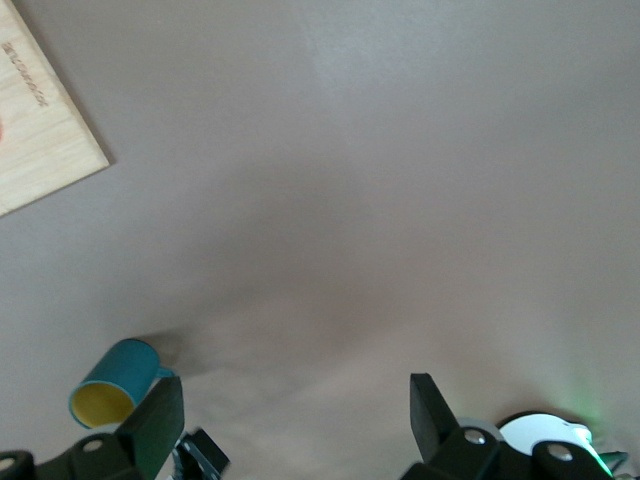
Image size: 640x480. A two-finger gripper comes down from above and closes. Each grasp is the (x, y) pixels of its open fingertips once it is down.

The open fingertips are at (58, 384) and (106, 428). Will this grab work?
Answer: No

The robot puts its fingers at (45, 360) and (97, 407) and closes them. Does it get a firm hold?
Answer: No

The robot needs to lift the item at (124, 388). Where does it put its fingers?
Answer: [[86, 365], [134, 411]]

